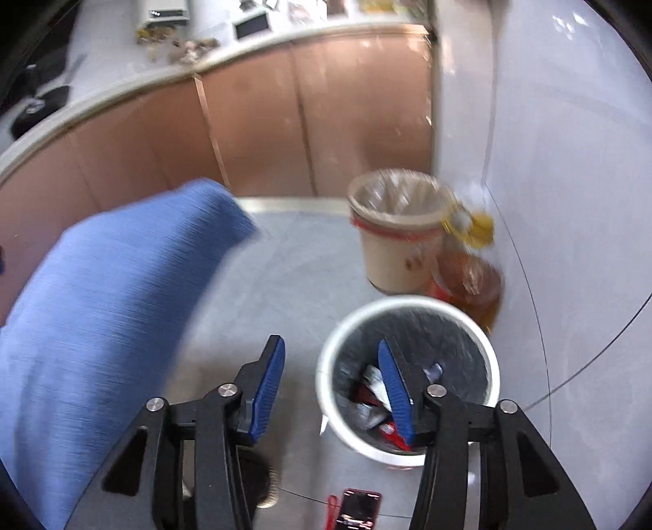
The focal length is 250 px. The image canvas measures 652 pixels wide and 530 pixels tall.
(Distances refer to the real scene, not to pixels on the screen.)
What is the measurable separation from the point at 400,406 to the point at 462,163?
0.709 m

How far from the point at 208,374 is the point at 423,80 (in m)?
1.084

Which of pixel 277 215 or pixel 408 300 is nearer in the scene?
pixel 408 300

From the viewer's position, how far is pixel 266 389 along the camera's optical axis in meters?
0.082

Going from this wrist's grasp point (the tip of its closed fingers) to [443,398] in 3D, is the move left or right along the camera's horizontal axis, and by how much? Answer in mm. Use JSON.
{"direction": "right", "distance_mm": 36}

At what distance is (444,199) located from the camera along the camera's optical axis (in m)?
0.582

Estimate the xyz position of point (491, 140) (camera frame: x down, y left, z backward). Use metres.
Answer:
(-0.358, -0.417, -0.485)

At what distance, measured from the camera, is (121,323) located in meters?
0.144

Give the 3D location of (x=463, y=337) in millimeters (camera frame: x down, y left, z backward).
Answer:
(93, -204, -345)

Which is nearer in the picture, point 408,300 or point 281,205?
point 408,300

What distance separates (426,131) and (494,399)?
0.793m

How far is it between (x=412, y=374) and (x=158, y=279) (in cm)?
21.0

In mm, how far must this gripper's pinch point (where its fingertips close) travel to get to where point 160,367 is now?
163

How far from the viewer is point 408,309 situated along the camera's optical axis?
1.247ft

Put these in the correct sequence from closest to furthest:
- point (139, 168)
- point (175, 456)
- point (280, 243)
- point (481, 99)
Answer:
point (175, 456) → point (481, 99) → point (139, 168) → point (280, 243)

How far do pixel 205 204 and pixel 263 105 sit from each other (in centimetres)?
75.7

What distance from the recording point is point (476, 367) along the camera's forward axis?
0.317 metres

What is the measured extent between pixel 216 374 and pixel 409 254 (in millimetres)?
599

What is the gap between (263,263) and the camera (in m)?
0.901

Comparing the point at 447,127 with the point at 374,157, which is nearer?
the point at 447,127

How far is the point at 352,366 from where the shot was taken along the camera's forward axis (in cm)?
37.2

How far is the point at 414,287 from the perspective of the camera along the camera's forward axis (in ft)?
2.277

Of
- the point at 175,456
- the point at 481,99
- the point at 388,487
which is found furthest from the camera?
the point at 481,99

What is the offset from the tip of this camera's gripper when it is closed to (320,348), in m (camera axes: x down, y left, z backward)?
(0.149, 0.029, -0.508)

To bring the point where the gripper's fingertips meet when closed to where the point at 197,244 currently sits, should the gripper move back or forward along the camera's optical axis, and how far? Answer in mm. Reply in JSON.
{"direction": "forward", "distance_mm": 103}

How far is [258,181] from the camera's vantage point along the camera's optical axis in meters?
1.029

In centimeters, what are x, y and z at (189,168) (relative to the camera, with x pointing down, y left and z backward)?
(-44.5, 57.9, -83.6)
